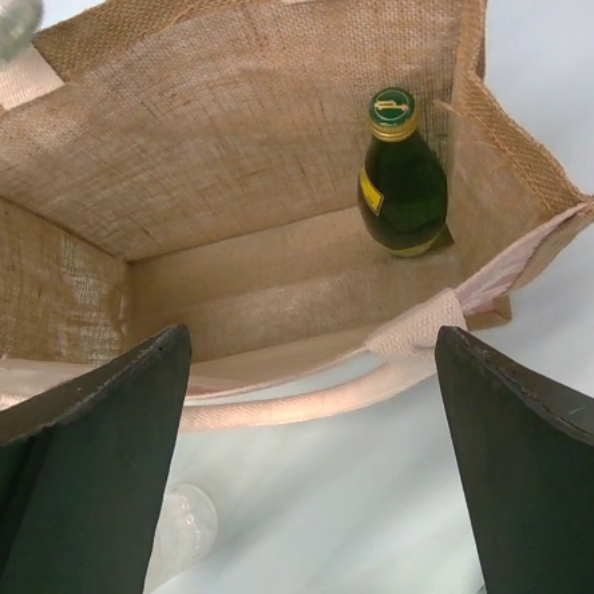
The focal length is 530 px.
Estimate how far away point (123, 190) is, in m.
0.402
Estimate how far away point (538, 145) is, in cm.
19.7
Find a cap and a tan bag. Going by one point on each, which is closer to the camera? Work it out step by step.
Cap: pixel (395, 115), depth ≈ 28.6 cm
Tan bag: pixel (147, 178), depth ≈ 39.9 cm
Compare the depths: 28.6 < 39.9
Answer: cap
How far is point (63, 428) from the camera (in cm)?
7.8
